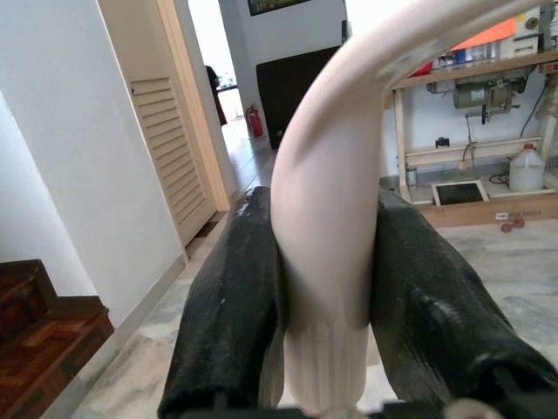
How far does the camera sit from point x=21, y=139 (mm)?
approx. 1010 mm
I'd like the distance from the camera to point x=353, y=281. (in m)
approx. 0.069 m
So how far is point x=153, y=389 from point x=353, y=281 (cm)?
approx. 120.2 cm
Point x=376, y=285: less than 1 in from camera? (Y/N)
N
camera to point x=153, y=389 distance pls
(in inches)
approx. 41.7 in
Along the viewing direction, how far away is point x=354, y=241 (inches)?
approx. 2.6 in
